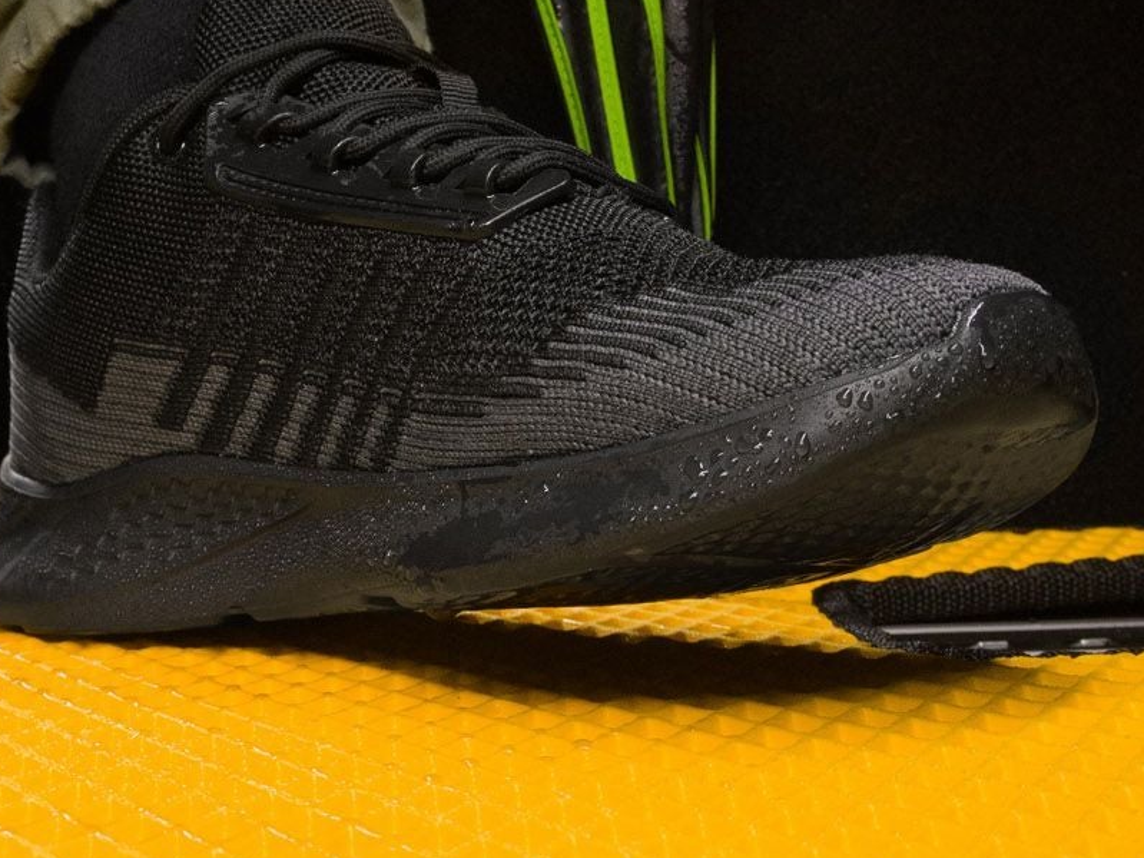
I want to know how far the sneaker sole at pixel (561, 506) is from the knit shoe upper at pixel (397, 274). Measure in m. Roughly 0.080 m in a straight line.
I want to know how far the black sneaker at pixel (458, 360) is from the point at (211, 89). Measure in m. Roughly 0.113 m in a straight line.
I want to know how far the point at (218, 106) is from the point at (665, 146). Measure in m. Roughly 0.276 m in a straight line.
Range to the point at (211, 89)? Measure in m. That's 0.586 m.
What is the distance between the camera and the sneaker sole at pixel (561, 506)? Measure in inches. 20.1 in from the camera.
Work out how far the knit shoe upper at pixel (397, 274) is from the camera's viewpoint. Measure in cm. About 54.9 cm from the camera.
